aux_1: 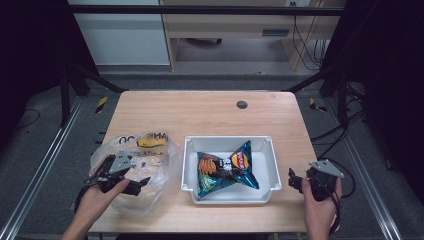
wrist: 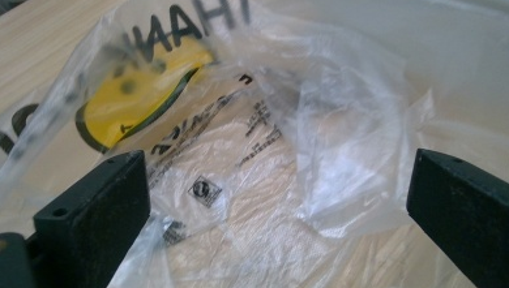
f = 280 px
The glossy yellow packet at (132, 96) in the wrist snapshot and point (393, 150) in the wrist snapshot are 179 millimetres apart.
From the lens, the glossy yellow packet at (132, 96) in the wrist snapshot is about 201 millimetres away.
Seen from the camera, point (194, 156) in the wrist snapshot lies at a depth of 199 millimetres.
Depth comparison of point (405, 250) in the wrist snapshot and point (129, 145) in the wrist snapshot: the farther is point (129, 145) in the wrist snapshot.
